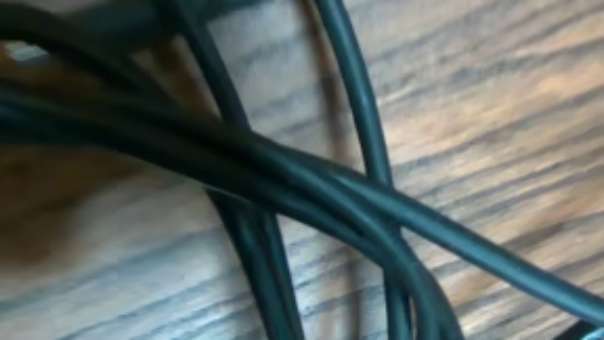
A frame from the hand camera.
> Work out how far the surface at (219, 244) is from the camera's viewpoint.
12.1 cm
> Tell me how far into the scene the surface at (269, 307) sits, measured from the camera.
12.0 cm
> how far the surface at (340, 177) from the surface at (219, 244)
2.9 cm
